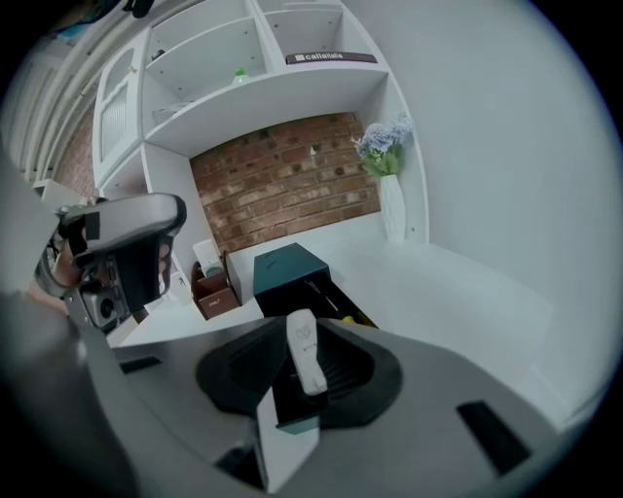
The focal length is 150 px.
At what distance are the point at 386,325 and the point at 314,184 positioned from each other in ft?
1.82

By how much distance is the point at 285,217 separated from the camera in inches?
24.36

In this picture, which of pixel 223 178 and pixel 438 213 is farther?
pixel 223 178

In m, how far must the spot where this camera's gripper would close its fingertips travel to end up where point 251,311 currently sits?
0.25

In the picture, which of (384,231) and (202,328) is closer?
(202,328)

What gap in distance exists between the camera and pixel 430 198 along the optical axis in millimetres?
315

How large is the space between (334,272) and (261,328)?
1.042 ft

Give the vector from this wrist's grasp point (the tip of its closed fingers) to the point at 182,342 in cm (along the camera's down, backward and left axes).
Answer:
(-0.4, 5.2, 5.5)

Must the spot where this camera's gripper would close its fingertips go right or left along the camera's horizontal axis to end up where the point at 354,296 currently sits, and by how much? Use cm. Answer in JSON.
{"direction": "right", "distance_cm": 11.2}

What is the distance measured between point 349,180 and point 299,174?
21.9 cm

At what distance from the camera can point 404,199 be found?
398mm

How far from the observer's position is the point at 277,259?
387mm

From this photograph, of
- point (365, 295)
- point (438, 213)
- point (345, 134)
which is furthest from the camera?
point (345, 134)

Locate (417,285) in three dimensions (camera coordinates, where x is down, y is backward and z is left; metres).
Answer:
(0.076, -0.249, -0.231)

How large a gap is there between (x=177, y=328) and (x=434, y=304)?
23.05 inches

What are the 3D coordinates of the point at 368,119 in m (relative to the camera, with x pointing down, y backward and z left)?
(-0.464, -0.402, -0.235)

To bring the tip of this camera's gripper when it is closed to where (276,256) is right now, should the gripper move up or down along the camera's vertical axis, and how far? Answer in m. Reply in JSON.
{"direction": "up", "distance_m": 0.029}

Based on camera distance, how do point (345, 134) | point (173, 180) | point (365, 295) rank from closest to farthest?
point (365, 295) → point (173, 180) → point (345, 134)

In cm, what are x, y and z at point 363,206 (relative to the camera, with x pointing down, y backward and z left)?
(-18.7, -62.6, -27.4)

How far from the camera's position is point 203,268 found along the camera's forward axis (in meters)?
0.33

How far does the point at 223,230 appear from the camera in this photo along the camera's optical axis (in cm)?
61.4

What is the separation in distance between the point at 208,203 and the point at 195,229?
20.1cm

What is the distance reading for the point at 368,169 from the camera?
1.344 ft

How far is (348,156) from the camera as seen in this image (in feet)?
1.82

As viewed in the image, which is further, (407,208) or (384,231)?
(384,231)

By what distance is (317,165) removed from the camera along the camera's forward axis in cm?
56.1

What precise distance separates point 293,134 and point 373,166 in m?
0.36
